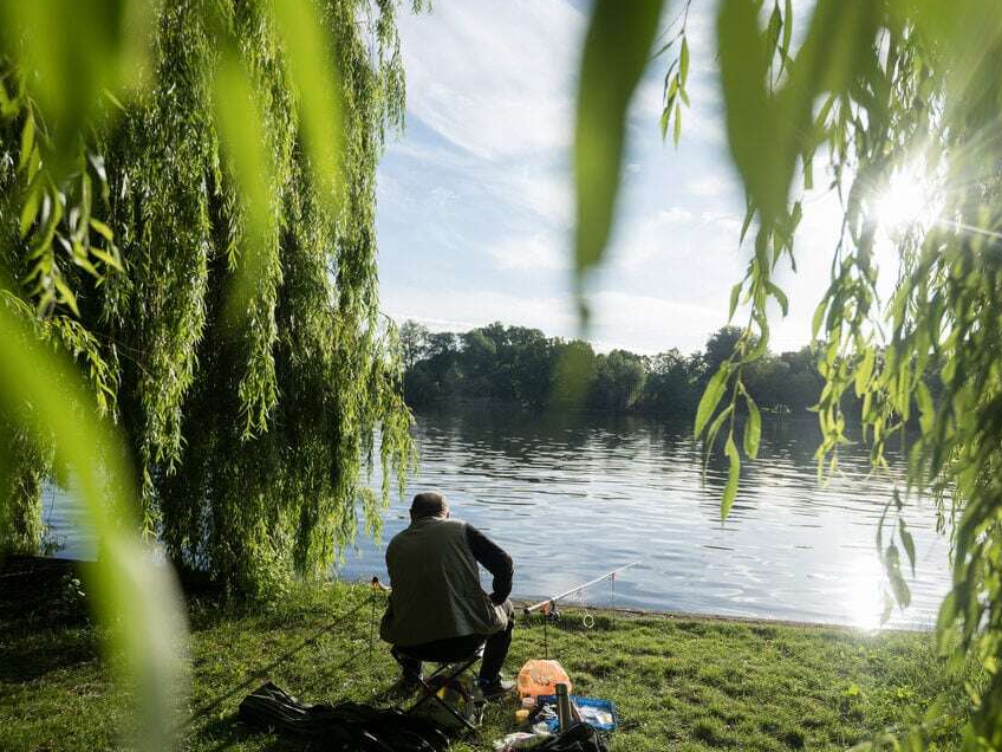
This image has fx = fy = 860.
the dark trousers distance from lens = 4.35 metres
